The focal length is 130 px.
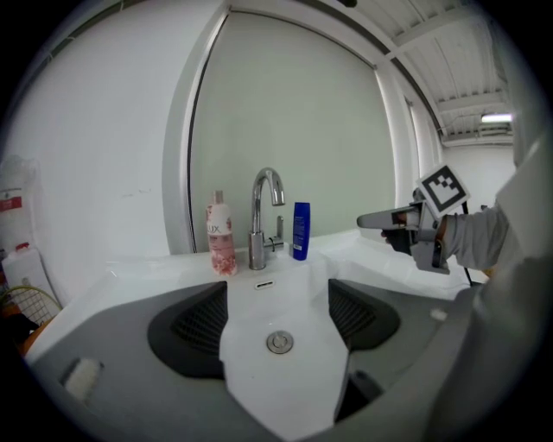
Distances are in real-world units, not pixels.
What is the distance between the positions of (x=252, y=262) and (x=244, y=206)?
0.872 feet

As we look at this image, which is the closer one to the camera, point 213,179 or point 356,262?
point 356,262

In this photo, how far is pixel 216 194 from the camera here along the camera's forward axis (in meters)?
0.279

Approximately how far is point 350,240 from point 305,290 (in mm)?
336

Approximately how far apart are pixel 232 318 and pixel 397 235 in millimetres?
416

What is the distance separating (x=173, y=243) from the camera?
13.19 inches

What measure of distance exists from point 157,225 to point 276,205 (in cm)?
35.0

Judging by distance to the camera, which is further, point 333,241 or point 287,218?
point 287,218

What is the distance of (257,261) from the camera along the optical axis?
340 mm

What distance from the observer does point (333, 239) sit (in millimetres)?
516

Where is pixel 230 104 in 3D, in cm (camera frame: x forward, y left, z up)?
(44.5, 21.3, 51.0)

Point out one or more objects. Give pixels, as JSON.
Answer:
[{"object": "drain", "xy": [279, 342]}]

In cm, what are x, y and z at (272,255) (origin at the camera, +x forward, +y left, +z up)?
(40.9, 1.9, -11.3)

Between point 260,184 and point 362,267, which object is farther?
point 362,267

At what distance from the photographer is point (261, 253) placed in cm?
34.1

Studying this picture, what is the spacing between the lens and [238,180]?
0.511 meters

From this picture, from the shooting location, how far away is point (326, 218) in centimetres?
68.9

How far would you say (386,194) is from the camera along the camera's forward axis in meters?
0.898
